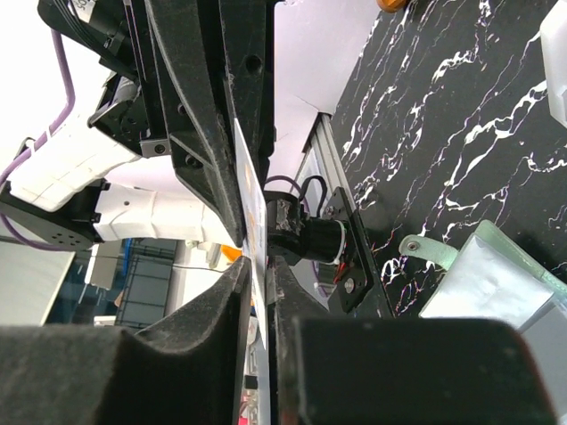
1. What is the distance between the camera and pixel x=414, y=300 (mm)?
384 millimeters
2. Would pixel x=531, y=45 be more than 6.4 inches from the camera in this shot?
yes
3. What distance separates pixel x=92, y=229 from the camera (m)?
0.474 meters
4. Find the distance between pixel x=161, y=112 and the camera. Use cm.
21.8 centimeters
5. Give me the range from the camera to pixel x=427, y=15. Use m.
0.468 meters
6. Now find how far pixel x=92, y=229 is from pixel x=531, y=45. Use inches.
19.3 inches
